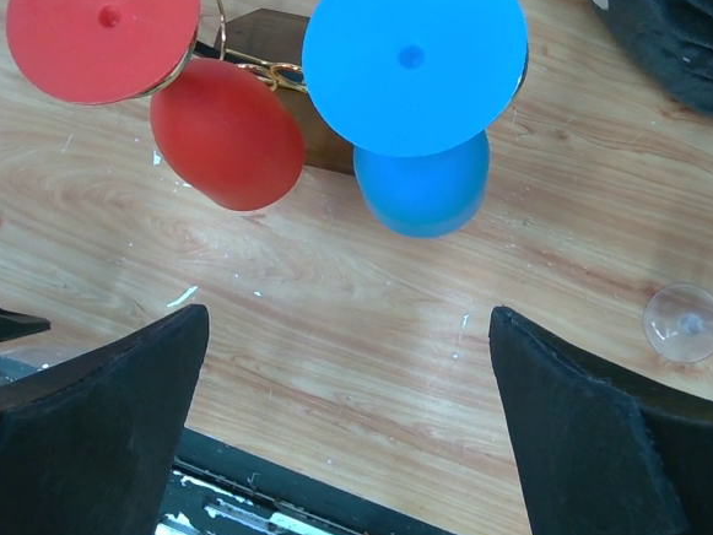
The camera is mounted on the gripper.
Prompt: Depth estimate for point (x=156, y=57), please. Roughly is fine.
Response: ~17 cm.

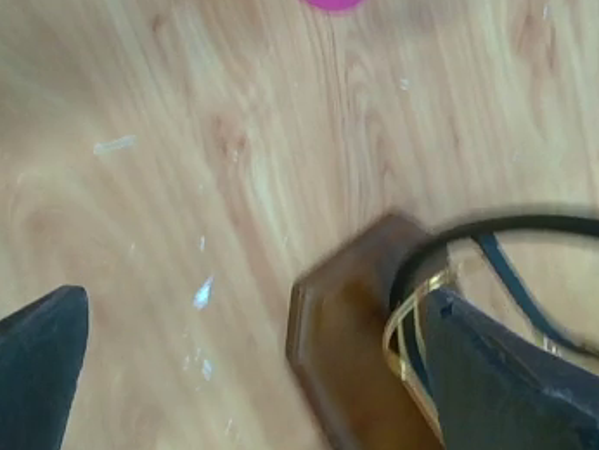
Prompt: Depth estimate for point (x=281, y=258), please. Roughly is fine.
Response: ~39 cm.

